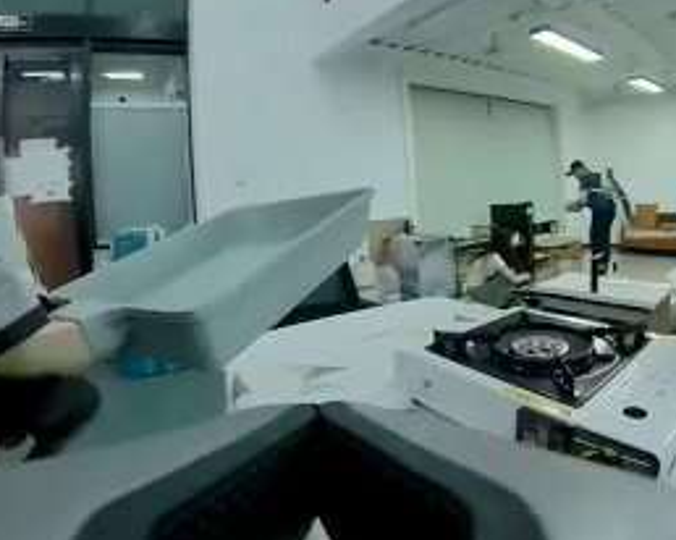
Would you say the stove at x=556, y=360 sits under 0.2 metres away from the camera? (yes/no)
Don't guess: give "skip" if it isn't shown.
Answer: No.
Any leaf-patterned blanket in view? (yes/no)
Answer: No.
